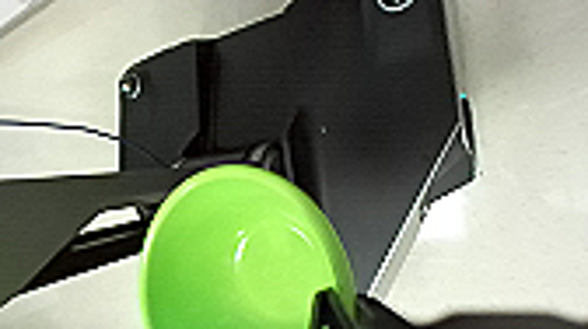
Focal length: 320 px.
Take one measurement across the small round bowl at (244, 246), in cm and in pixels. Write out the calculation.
Actual size ≈ 10.2 cm
Endpoints: (145, 246), (341, 246)
Size in the image = 341 - 145 = 196 px
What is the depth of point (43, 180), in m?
0.219
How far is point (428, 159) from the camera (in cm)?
39.7
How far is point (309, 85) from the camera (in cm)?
47.0
